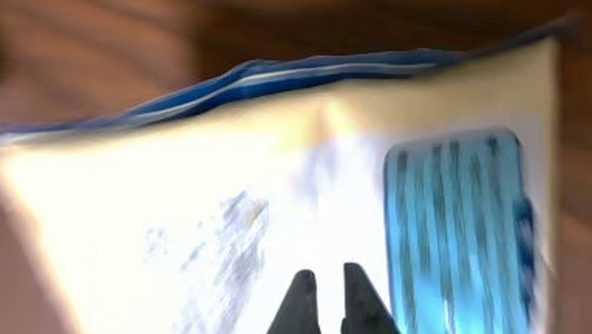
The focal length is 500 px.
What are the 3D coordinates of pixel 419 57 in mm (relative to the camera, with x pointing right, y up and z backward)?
(35, 31, -139)

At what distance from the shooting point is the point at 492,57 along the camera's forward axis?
0.134 m

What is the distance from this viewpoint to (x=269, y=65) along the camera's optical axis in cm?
15.0

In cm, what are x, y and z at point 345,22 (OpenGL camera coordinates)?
(1.4, 4.2, -14.2)

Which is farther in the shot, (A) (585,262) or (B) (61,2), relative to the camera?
(B) (61,2)

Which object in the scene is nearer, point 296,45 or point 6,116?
point 296,45

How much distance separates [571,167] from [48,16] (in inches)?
6.61

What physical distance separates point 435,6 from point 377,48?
0.064ft

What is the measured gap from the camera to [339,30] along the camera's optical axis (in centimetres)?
14.3

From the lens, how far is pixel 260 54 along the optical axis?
0.150 meters

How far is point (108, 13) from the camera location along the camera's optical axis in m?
0.159

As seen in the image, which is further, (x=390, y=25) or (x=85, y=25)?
(x=85, y=25)

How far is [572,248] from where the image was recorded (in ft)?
0.456

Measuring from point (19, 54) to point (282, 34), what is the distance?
92mm

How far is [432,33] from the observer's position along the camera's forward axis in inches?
5.40

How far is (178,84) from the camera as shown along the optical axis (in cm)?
15.8
